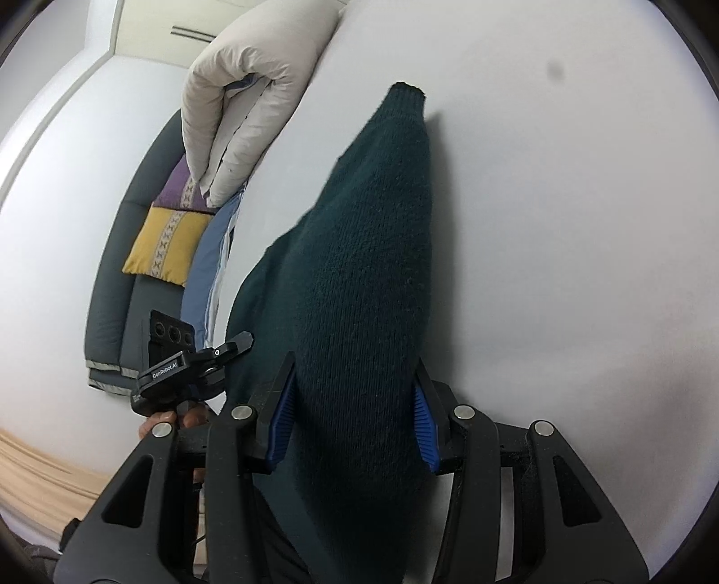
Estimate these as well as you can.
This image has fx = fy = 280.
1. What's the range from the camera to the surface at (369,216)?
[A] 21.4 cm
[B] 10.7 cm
[B]
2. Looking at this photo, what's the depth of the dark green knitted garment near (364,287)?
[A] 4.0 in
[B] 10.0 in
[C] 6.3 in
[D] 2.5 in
[A]
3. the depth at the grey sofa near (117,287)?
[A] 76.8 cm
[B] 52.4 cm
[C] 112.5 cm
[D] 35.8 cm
[C]
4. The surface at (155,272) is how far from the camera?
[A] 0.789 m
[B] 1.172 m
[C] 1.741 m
[B]
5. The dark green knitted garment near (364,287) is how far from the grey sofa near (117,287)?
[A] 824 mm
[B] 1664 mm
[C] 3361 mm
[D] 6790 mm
[B]
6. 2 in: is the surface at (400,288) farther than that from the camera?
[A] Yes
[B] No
[A]
